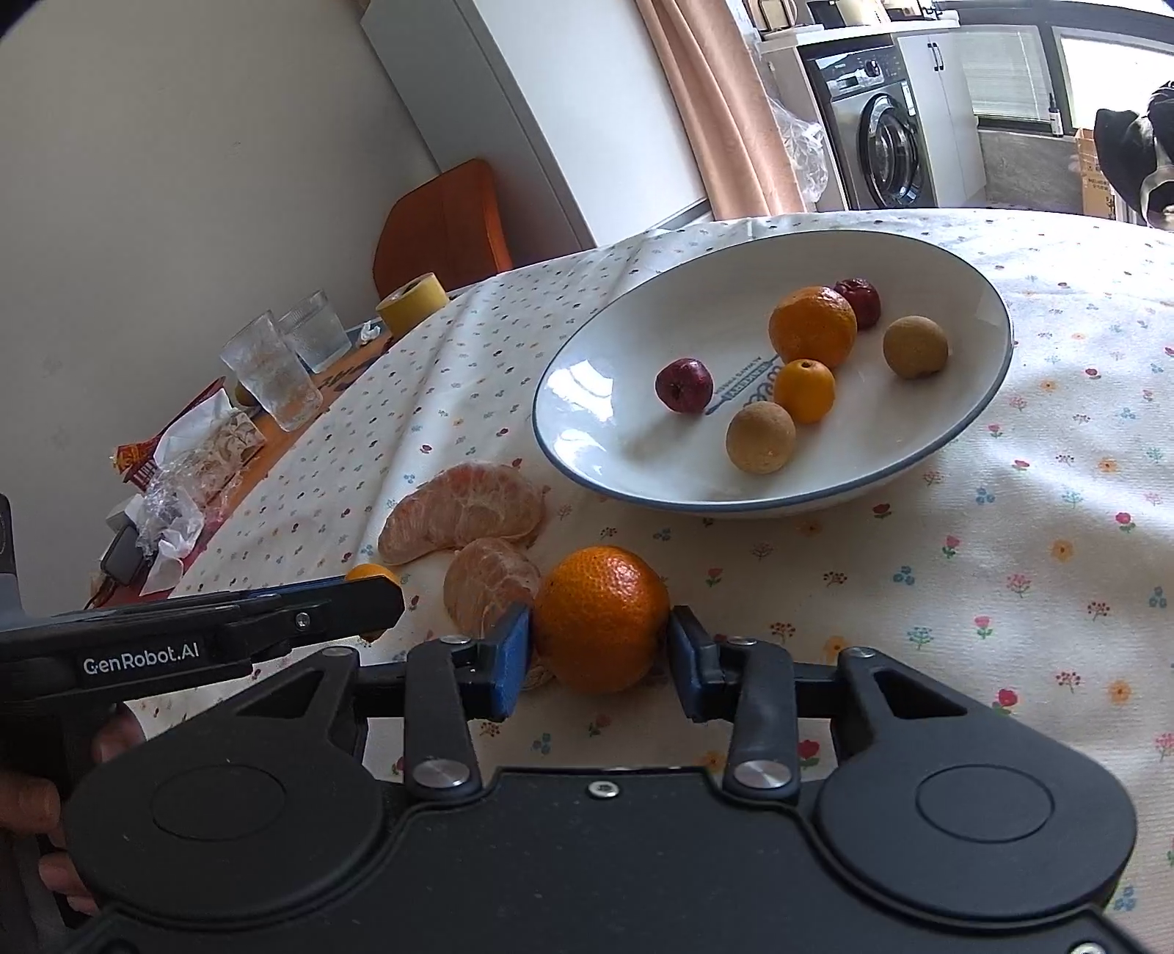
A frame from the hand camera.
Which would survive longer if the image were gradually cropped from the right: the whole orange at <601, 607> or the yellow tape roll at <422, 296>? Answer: the yellow tape roll
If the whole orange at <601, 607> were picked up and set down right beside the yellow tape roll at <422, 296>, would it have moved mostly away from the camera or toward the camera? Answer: away from the camera
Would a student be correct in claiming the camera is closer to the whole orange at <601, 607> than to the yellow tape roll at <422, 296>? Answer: yes
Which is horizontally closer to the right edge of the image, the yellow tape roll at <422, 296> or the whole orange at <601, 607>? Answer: the whole orange
